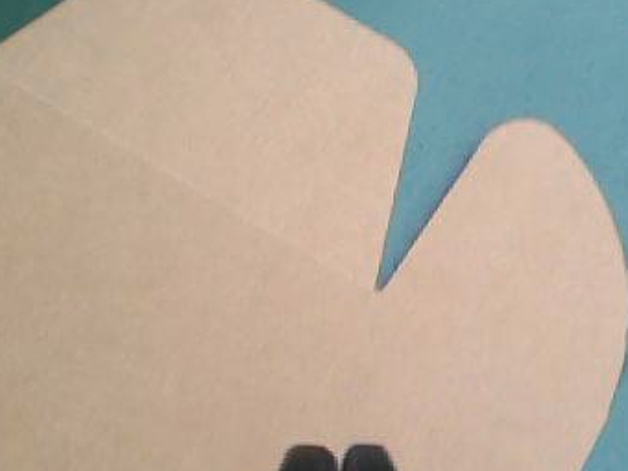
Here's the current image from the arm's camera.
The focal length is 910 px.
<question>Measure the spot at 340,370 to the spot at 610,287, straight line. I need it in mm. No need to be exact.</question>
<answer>Taking depth into account, the spot at 340,370 and the spot at 610,287 are 115 mm apart.</answer>
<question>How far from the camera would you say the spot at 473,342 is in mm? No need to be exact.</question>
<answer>The distance between the lens and the spot at 473,342 is 356 mm.</answer>
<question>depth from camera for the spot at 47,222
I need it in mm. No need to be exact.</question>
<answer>The z-distance from the camera to the spot at 47,222 is 357 mm.</answer>
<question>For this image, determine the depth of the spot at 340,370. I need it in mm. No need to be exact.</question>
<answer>From the viewpoint of this photo, the spot at 340,370 is 350 mm away.</answer>
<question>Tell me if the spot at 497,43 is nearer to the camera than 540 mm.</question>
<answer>yes</answer>
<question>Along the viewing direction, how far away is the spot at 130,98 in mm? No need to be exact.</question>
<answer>The spot at 130,98 lies at roughly 374 mm from the camera.</answer>
